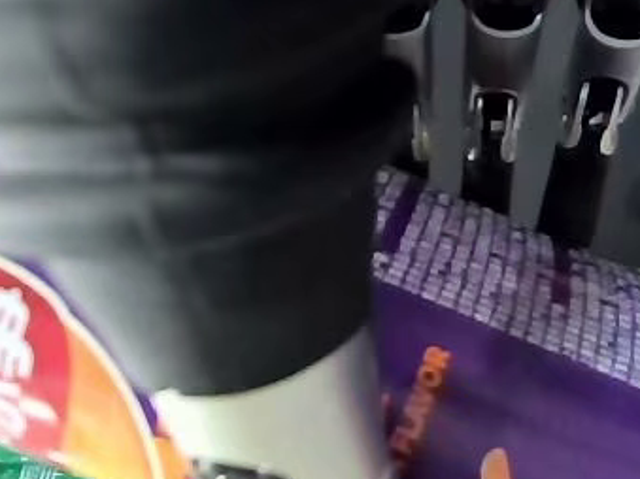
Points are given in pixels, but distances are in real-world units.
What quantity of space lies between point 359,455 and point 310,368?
0.016 m

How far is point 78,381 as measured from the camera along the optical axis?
9.5 centimetres

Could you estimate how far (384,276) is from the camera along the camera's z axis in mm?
97

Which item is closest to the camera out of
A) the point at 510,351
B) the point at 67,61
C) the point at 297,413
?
the point at 67,61

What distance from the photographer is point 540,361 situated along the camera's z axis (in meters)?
0.093

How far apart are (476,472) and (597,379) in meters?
0.026

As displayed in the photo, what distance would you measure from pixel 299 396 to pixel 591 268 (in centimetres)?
7.1

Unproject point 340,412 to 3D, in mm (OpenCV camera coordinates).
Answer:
(3, 21, 70)

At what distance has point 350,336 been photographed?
70 millimetres

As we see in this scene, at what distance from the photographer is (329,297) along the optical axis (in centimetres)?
6.5

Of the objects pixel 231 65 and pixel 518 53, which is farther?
pixel 518 53

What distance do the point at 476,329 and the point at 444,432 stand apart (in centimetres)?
1.8

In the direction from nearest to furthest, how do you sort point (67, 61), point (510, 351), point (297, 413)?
point (67, 61) < point (297, 413) < point (510, 351)

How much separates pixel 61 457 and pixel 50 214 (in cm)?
6.1

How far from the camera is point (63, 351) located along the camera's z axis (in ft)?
0.311

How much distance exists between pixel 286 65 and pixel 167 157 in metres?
0.013

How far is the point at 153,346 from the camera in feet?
0.214

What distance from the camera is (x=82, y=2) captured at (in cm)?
4.4

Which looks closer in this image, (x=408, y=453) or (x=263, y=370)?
(x=263, y=370)

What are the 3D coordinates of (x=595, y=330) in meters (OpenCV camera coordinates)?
(0.050, 0.017, 0.097)

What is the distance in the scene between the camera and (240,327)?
2.48 inches

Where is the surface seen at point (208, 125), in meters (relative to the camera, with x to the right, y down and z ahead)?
(-0.009, -0.010, 0.050)
